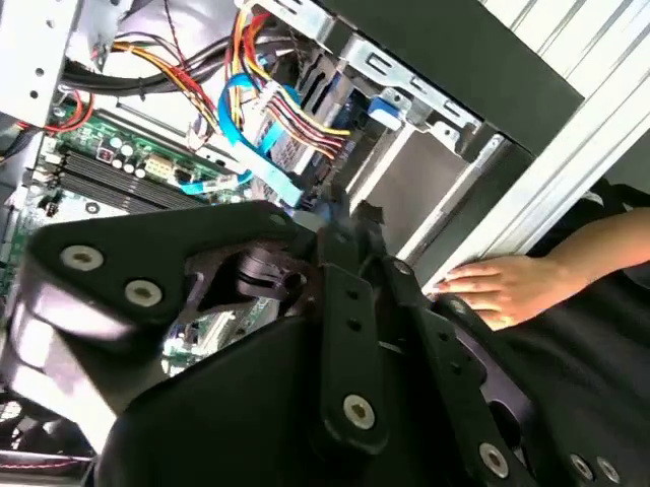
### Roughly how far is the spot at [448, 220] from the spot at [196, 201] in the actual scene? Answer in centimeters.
23.0 centimeters

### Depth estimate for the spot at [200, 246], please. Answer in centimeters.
8.6 centimeters

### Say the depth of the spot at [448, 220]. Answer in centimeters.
22.4 centimeters

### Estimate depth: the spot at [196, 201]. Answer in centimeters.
36.0 centimeters

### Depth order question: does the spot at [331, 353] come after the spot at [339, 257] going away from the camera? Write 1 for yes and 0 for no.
0

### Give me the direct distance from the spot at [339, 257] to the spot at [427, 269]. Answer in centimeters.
13.5 centimeters

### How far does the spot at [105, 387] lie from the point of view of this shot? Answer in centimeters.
6.2 centimeters

